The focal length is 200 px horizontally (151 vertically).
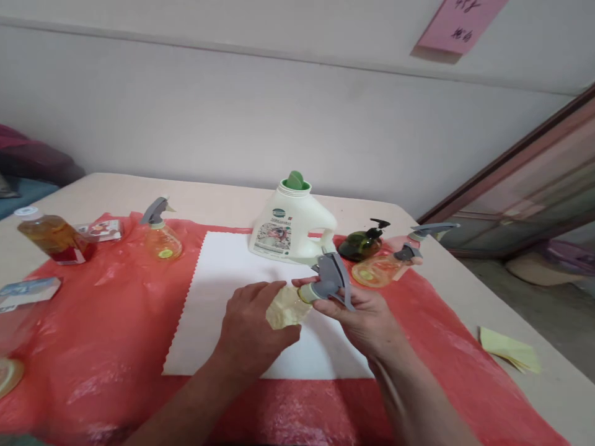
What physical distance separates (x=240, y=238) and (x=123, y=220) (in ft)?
1.077

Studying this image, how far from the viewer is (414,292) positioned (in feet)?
1.779

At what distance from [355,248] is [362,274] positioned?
0.306 feet

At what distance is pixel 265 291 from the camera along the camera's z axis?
24.7cm

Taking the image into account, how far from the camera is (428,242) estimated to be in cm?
78.7

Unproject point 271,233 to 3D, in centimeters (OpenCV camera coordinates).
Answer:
(-5.9, 3.2, 42.4)

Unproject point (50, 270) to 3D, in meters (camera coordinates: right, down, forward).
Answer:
(-0.504, 0.133, 0.289)

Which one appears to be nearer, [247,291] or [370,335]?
[370,335]

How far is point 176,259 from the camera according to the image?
40.9 centimetres

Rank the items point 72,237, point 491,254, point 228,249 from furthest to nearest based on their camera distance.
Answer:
1. point 491,254
2. point 228,249
3. point 72,237

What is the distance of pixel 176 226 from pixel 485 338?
754 mm

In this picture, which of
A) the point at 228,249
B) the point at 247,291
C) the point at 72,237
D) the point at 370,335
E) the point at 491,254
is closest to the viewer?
the point at 370,335

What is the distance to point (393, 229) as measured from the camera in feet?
2.636

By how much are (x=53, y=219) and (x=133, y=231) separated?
172mm

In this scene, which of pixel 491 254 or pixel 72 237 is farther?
pixel 491 254

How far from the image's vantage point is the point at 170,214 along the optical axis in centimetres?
54.3

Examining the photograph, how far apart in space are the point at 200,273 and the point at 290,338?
0.271m

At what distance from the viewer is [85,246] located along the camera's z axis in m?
0.319

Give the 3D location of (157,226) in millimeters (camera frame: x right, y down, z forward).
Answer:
(-265, 9, 322)

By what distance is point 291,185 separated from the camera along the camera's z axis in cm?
35.4

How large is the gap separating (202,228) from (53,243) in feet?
1.006

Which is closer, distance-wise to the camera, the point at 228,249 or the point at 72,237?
the point at 72,237

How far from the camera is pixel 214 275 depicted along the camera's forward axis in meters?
0.405
